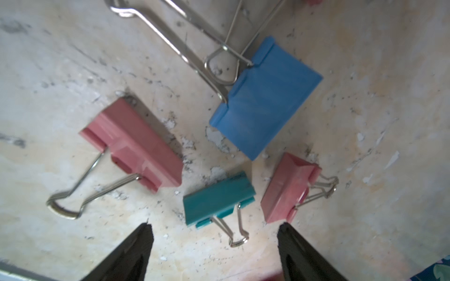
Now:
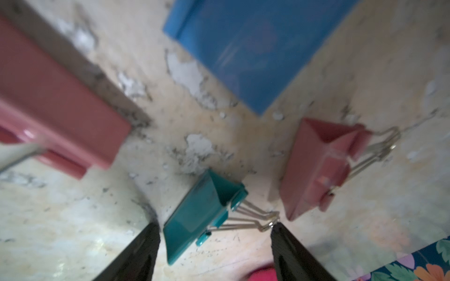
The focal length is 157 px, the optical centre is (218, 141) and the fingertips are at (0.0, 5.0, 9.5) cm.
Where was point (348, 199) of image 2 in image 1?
[326, 215]
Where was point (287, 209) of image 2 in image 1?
[265, 216]
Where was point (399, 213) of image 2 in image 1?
[377, 230]
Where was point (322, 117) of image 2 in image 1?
[294, 153]
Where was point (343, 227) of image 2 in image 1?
[329, 242]
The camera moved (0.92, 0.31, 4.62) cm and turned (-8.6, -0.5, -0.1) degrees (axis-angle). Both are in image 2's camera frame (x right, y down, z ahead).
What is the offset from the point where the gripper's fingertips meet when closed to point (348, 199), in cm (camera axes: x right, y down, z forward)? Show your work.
Match in image 1: (326, 215)
Lens distortion: small
Without the rotation = (326, 215) rotated by (8.6, 0.5, 0.1) degrees = (322, 188)
Shift in x = 322 − 348 = -26 px
Pixels from centre = 322 − 218 = 104 px
Depth = (focal length × move right − pixels from centre × move ahead) / shift = (157 × 0.92 − 104 × 4.62) / (-26) = (144.44 − 480.48) / (-26) = -336.04 / (-26) = 12.9 cm
Right of the camera ≈ 10.7 cm
Down from the camera ≈ 4.5 cm
From the fingertips = (right, down, depth) − fingertips = (10.7, 4.5, 12.9) − (0.0, 5.0, 9.5) = (10.7, -0.5, 3.4) cm
If I closed now, would that point be between the fingertips? no
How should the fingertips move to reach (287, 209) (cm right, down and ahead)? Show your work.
Match in image 1: (265, 216)
Lens distortion: small, but non-square pixels can throw off triangulation
Depth ≈ 9.3 cm
Right of the camera ≈ 4.2 cm
Down from the camera ≈ 3.8 cm
From the fingertips = (right, down, depth) − fingertips = (4.2, 3.8, 9.3) − (0.0, 5.0, 9.5) = (4.2, -1.2, -0.2) cm
If I closed now, would that point be between the fingertips? maybe
